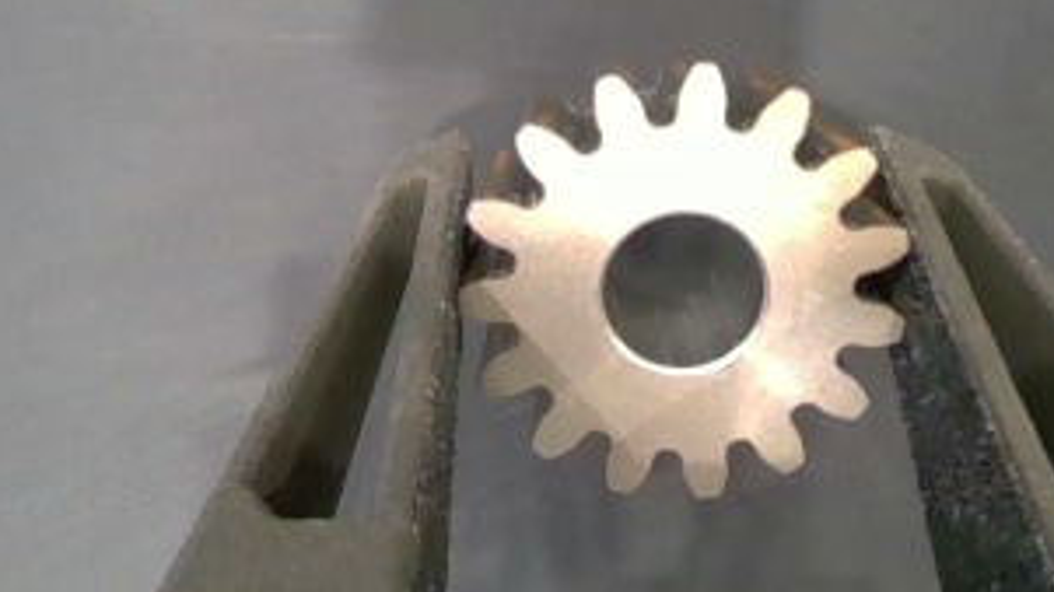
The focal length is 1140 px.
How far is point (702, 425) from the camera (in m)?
0.111
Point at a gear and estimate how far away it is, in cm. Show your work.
Pixel: (702, 173)
Endpoints: (676, 452), (693, 67)
Size in the image = √((693 - 676)² + (452 - 67)²) = 385 px
Physical size ≈ 3.8 cm
Depth = focal length · physical size / size in the image = 1140 · 3.8 / 385 = 11.3 cm
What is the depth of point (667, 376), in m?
0.111
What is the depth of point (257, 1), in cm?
15.7
